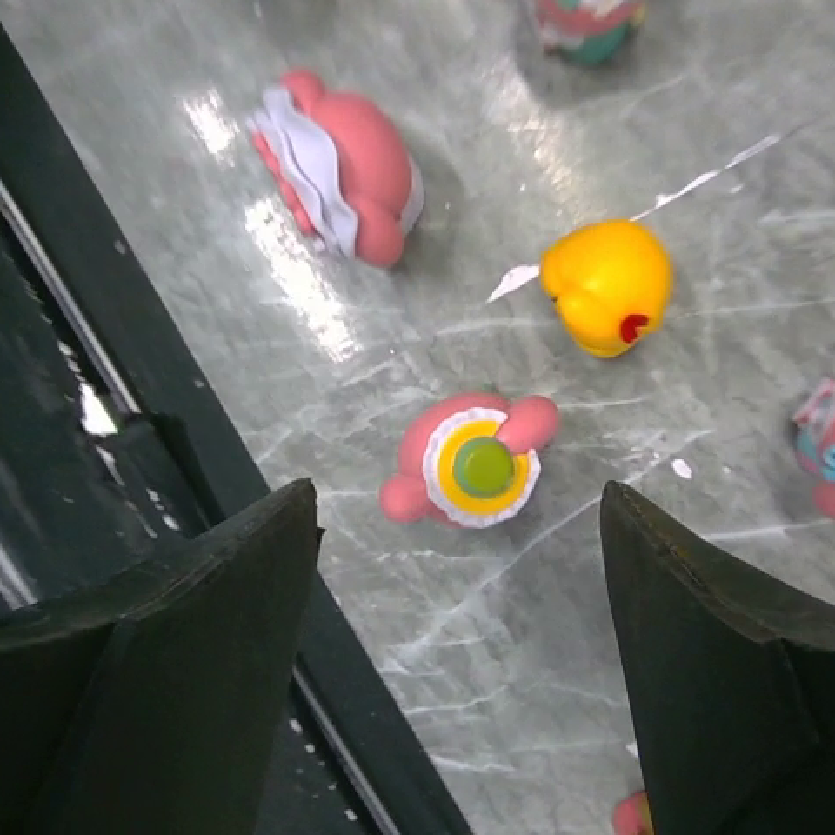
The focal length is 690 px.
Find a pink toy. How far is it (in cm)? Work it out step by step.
Pixel: (334, 152)
Opposite edges: (289, 72), (394, 264)
Apparent span = sqrt((394 - 289)**2 + (264 - 72)**2) = 219 px
Real span ~ 5.8 cm
Depth = focal length * real span / apparent span = 690 * 5.8 / 219 = 18.3 cm
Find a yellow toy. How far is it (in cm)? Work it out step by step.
Pixel: (609, 270)
Opposite edges: (560, 314), (665, 253)
Apparent span = sqrt((665 - 560)**2 + (314 - 253)**2) = 121 px
Real span ~ 3.5 cm
Depth = focal length * real span / apparent span = 690 * 3.5 / 121 = 20.0 cm
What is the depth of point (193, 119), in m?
0.237
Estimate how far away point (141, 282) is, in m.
0.247
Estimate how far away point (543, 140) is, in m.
0.231
